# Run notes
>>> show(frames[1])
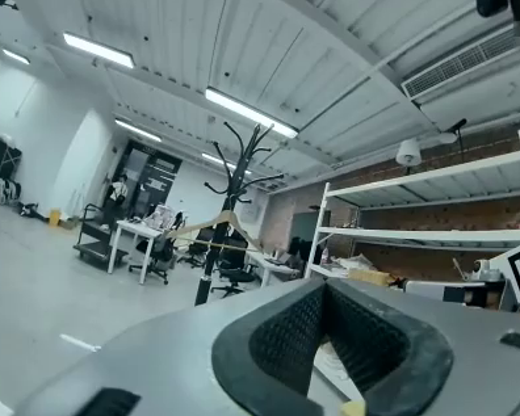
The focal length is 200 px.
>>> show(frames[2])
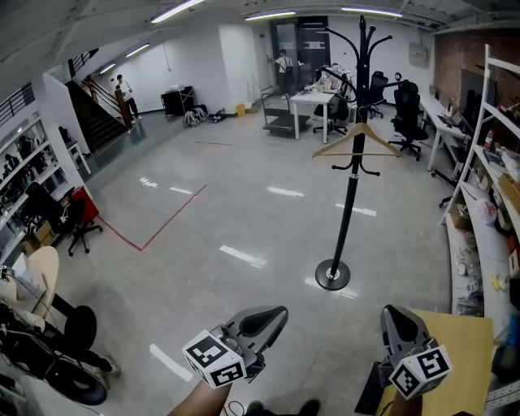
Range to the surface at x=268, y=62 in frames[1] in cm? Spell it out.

one hundred eighty-one centimetres

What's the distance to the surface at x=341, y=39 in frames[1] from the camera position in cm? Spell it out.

one hundred nine centimetres

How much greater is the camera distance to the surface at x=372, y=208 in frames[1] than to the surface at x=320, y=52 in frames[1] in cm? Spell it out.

seventy-six centimetres

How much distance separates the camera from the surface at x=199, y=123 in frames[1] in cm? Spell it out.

three hundred ninety-one centimetres

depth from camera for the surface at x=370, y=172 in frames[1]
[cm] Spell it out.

two hundred forty-eight centimetres

